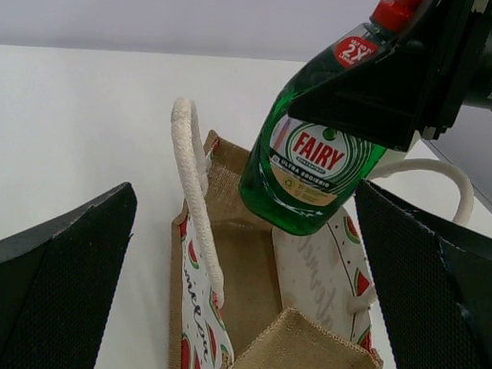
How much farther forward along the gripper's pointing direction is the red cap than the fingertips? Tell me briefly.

Around 12.2 cm to go.

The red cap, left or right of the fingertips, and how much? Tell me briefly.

Maybe 8.8 cm to the right.

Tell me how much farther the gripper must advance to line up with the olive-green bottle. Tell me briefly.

Looks like 7.9 cm.

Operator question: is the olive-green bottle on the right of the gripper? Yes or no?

yes

